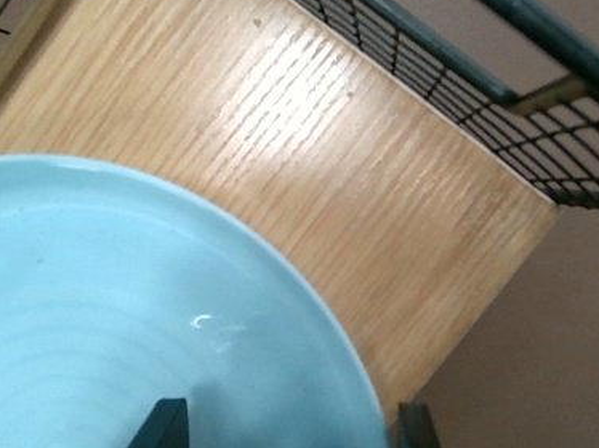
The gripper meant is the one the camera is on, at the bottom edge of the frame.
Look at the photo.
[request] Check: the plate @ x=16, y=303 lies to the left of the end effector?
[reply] Yes
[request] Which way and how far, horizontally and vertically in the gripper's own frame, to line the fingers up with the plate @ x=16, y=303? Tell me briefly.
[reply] Go 7.8 cm left and 3.2 cm up.
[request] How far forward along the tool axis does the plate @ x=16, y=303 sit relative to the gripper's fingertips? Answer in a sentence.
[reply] Projected onto the approach axis, the distance from the fingertips to the plate @ x=16, y=303 comes to 1.3 cm.
